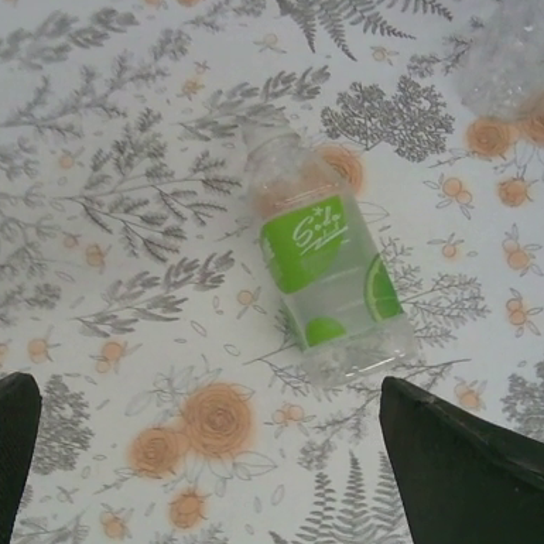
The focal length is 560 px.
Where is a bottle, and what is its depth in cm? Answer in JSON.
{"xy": [351, 325], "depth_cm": 28.7}
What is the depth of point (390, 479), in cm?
33.1
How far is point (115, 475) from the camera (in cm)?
33.7
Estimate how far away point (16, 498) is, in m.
0.135
